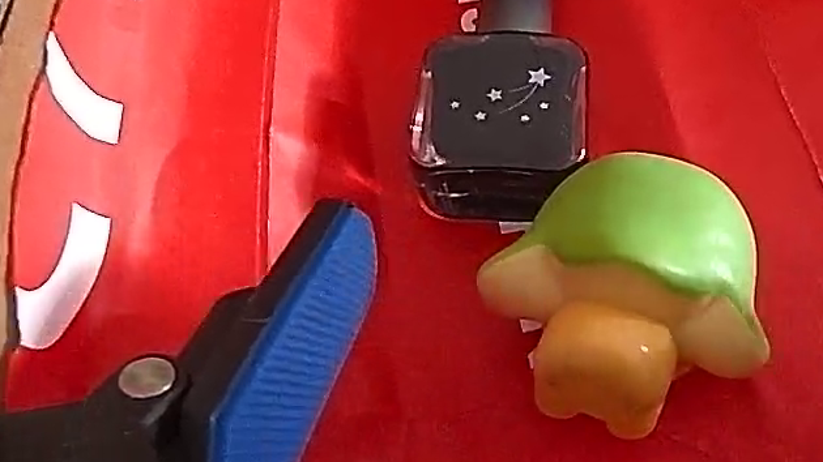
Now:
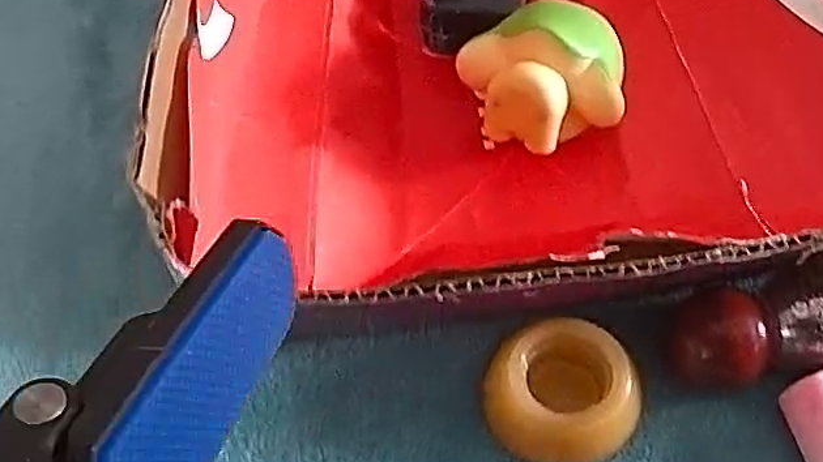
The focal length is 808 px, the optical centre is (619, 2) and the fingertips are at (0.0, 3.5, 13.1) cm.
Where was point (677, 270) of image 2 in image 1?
out of view
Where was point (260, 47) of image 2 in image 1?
[154, 264]
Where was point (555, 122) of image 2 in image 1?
[657, 404]
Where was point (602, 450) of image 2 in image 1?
out of view
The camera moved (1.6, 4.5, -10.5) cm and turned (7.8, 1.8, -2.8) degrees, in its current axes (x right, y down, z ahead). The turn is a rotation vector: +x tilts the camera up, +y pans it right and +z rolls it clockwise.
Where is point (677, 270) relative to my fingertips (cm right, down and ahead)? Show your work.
Same point in image 1: out of view, so can't triangulate
Estimated depth ≈ 16.3 cm
Right of the camera ≈ 1.2 cm
Down from the camera ≈ 5.6 cm
From the fingertips = (right, down, depth) - fingertips = (1.2, 5.6, 16.3) - (0.0, 3.5, 13.1) = (1.2, 2.1, 3.2) cm
If I closed now, would that point be between the fingertips? no
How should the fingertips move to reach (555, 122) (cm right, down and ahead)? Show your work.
Same point in image 1: (657, 404)
Lens distortion: large, but it has little effect on this depth
With the camera's turn undone = (657, 404) rotated by (-7.8, -1.8, 2.8) degrees = (610, 553)
Parallax in y = 553 - 122 = 431 px
Pixels from centre = 553 - 2 = 551 px
Depth = (focal length * move down - pixels from centre * move ahead) / parallax = (808 * 4.5 - 551 * (-10.5)) / 431 = (3636 - (-5785.5)) / 431 = 9421.5 / 431 = 21.9 cm
Right of the camera = (x - centre x) * depth / focal length = (555 - 619) * 21.9 / 808 = -1.7 cm
Down from the camera = (y - centre y) * depth / focal length = (122 - 2) * 21.9 / 808 = 3.3 cm
From the fingertips = (right, down, depth) - fingertips = (-1.7, 3.3, 21.9) - (0.0, 3.5, 13.1) = (-1.7, -0.2, 8.8) cm
If I closed now, would that point be between the fingertips? no
